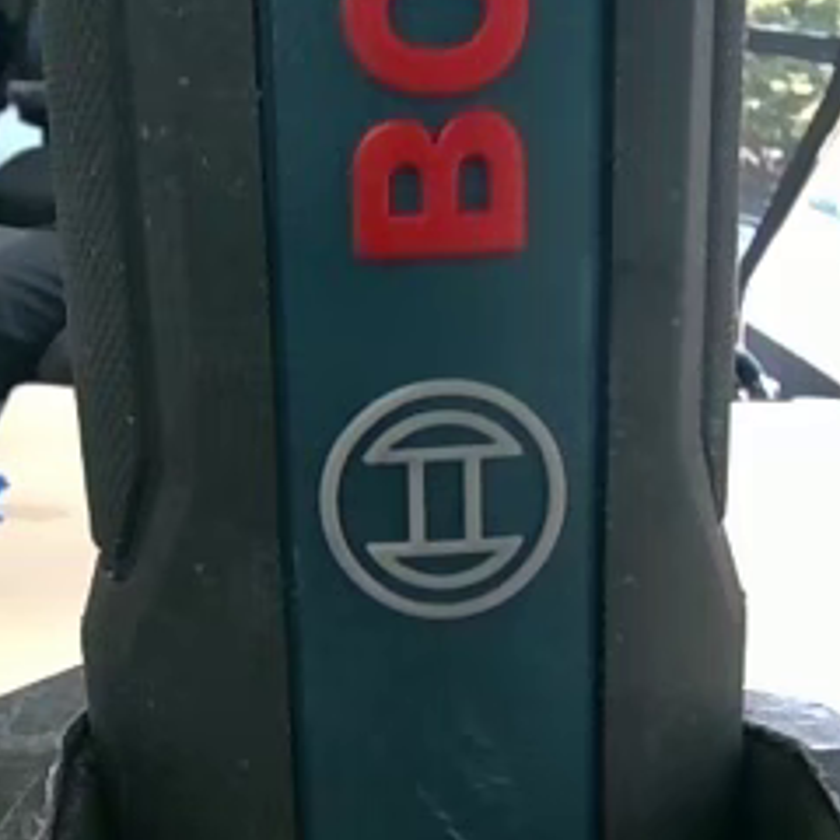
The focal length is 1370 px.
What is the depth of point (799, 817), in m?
0.074
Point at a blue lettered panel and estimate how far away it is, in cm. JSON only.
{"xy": [393, 428], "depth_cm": 6.6}
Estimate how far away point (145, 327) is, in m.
0.067
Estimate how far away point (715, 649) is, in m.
0.074
